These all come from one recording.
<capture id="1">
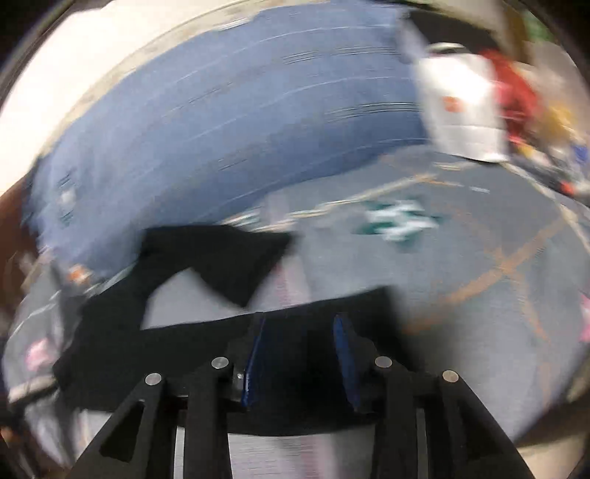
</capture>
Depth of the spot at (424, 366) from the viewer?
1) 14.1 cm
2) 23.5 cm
1
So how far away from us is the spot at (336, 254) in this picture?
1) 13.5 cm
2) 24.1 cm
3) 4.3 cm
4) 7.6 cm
2
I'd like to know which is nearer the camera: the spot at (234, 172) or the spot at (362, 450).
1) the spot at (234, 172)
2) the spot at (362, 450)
2
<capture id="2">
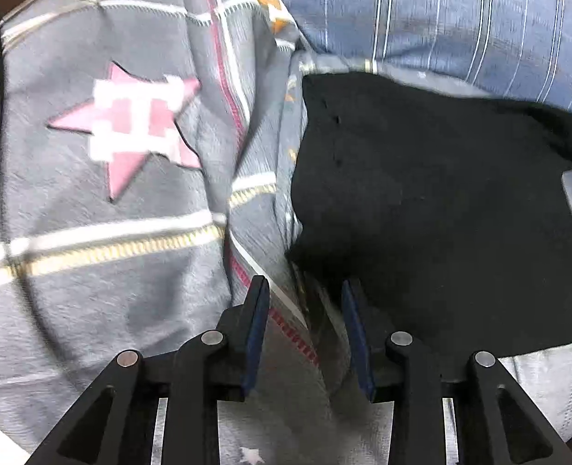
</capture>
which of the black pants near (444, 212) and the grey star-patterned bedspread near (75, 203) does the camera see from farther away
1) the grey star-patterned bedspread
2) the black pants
2
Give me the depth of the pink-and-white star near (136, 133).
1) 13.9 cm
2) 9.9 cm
1
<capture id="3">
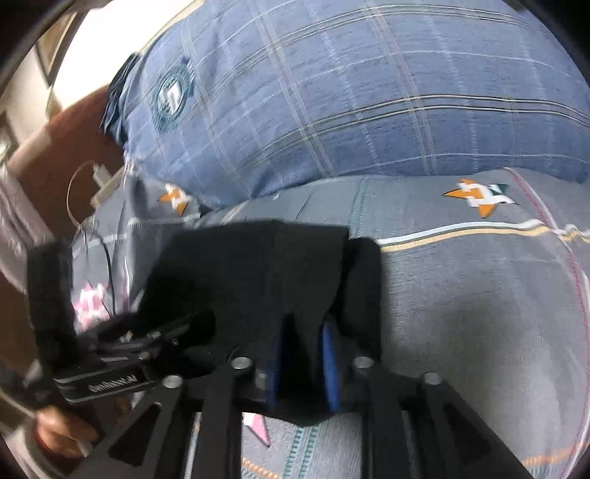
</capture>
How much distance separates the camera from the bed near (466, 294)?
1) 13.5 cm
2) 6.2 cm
1
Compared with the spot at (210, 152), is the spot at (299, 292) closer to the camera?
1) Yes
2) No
1
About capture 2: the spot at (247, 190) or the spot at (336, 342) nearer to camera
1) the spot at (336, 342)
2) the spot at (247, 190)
1
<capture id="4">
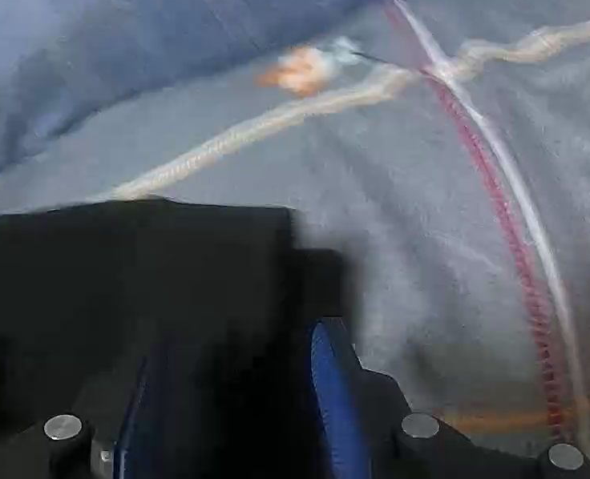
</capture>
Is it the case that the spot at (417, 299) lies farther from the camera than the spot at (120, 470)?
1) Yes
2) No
1
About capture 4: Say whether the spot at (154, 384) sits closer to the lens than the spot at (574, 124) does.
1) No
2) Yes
2
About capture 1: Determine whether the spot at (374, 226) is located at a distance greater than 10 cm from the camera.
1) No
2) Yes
2
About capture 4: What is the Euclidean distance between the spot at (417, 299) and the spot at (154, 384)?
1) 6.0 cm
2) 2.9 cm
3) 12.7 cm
3
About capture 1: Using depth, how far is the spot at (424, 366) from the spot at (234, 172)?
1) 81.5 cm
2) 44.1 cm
2
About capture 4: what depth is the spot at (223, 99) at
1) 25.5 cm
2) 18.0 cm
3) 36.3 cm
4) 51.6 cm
3
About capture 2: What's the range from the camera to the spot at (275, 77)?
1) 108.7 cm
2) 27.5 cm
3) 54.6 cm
2
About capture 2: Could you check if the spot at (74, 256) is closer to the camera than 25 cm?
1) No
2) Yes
2
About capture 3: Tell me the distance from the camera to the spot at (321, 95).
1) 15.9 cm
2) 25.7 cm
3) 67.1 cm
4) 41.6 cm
2
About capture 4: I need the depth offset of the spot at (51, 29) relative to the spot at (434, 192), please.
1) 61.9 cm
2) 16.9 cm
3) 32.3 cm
2
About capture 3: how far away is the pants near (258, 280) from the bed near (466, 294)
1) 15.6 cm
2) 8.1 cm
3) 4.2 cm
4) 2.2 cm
1
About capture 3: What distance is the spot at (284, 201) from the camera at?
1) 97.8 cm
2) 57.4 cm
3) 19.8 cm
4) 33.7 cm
4
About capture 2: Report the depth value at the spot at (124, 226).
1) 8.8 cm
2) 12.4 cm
2
